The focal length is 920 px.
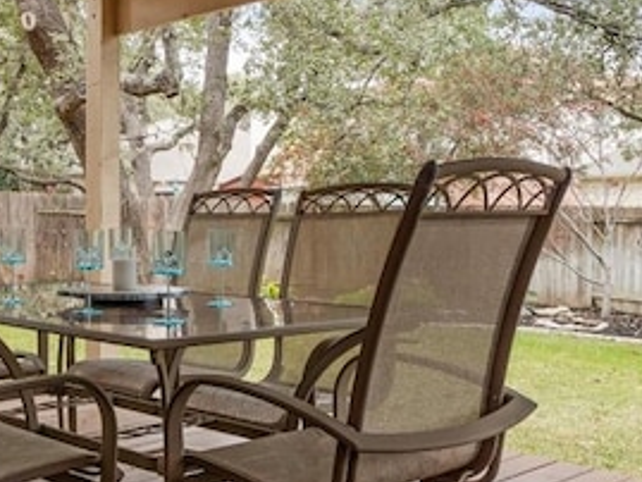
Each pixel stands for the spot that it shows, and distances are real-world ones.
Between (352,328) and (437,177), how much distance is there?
89cm

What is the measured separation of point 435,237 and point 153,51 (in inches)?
279

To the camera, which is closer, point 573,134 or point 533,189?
point 533,189

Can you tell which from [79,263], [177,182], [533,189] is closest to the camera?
[533,189]

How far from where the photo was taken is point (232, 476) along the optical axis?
193cm

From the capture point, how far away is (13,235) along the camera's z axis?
3444 millimetres

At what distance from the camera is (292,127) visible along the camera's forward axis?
319 inches

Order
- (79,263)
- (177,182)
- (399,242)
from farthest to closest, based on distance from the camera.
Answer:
(177,182) → (79,263) → (399,242)

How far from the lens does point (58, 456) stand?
6.73 ft

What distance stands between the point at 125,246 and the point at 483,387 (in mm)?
1468

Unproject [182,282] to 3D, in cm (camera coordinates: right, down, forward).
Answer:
(-58, 18, 384)

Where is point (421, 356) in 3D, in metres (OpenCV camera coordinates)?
(0.19, 0.23, 1.88)

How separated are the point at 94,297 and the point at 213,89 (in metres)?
5.41

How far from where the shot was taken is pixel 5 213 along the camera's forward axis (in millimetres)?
8081

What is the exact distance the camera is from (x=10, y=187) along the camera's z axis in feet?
41.3

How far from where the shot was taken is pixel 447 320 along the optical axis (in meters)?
1.91

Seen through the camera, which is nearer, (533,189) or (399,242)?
(399,242)

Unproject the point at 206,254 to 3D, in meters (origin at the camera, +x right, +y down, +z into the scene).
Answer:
(-0.49, 0.06, 3.88)

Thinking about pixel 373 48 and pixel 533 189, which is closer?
pixel 533 189

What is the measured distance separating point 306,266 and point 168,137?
19.5 feet

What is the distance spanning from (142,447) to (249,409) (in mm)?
1276

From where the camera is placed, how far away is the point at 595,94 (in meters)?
7.99

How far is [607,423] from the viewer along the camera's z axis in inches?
211
